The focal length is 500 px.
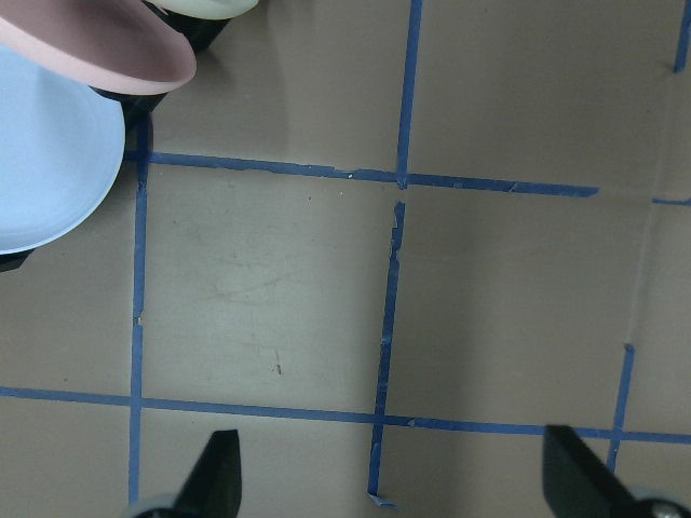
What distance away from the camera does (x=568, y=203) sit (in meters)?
0.471

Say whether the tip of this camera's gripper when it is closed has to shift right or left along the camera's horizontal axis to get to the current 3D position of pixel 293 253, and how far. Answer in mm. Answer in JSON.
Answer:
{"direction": "left", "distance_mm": 66}

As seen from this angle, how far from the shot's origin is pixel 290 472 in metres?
0.509

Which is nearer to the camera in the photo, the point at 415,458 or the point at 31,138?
the point at 31,138

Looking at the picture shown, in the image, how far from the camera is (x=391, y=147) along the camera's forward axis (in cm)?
46.3

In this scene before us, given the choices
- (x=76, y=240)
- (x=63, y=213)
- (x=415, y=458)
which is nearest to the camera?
(x=63, y=213)

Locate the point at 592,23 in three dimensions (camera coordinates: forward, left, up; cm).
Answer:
(44.7, -21.7, 21.1)

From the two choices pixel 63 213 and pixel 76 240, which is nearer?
pixel 63 213

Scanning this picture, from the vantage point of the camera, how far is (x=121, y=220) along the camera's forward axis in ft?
1.542

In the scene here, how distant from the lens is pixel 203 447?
1.656 ft

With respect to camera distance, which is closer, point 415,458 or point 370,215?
point 370,215

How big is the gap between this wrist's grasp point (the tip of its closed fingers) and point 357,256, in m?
0.323

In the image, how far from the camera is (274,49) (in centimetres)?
44.9

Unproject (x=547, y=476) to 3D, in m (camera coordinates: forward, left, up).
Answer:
(0.143, -0.057, -0.063)

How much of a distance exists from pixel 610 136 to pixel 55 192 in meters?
0.504

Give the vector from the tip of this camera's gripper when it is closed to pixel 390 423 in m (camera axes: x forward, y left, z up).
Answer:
(0.342, -0.028, -0.108)

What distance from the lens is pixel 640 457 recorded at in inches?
20.10

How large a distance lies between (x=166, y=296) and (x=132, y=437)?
152 mm

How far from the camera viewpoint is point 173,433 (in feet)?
1.647

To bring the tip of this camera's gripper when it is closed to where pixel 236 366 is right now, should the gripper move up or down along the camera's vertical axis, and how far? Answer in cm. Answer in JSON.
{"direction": "down", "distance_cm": 4.8}

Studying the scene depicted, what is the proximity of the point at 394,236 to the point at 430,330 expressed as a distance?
0.099 metres

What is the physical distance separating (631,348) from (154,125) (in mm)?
504

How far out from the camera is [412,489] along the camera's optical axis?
513mm

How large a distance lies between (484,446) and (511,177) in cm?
27.0

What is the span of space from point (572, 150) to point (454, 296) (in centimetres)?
17.4

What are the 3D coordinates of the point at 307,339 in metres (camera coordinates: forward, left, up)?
(0.489, 0.042, -0.080)

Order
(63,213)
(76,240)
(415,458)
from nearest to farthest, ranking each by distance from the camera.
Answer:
(63,213) < (76,240) < (415,458)
